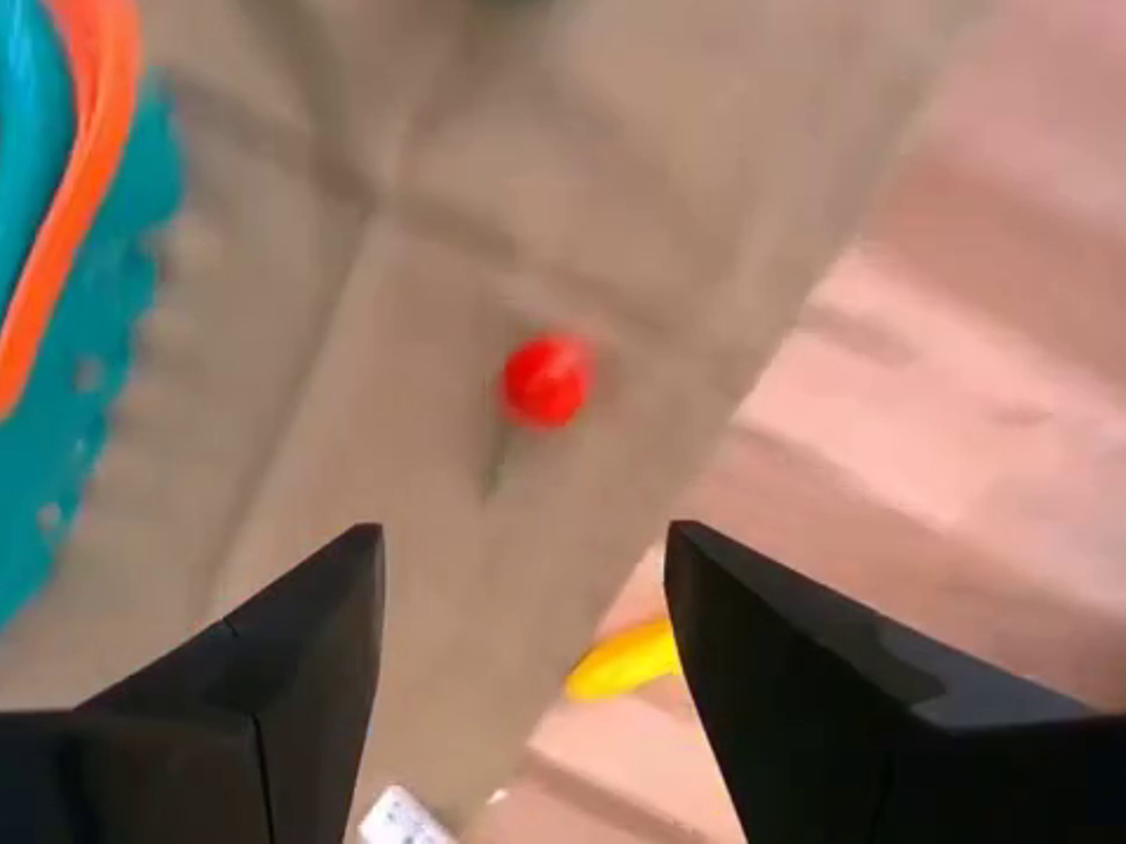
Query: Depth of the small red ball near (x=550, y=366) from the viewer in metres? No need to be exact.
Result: It's about 0.21 meters away.
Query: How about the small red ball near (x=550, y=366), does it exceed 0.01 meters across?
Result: yes
